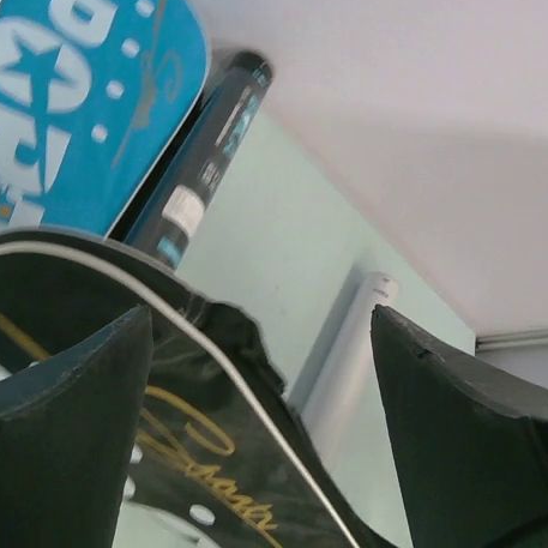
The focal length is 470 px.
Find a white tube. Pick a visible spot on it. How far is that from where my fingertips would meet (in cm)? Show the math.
Where the fingertips would meet: at (262, 319), depth ≈ 14.9 cm
White tube: at (342, 356), depth ≈ 67.1 cm
Ahead = object depth − fingertip depth = 67.1 − 14.9 = 52.2 cm
Right of the fingertips ≈ 10.8 cm
Down from the fingertips ≈ 11.5 cm
Distance = √(ahead² + right² + down²) = √(52.2² + 10.8² + 11.5²) = 54.5 cm
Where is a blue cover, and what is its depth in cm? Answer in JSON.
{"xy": [35, 106], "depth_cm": 45.2}
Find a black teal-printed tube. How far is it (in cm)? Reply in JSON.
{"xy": [205, 163], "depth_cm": 54.8}
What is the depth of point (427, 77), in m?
0.622
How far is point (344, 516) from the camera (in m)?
0.265
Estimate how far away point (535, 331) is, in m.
1.021
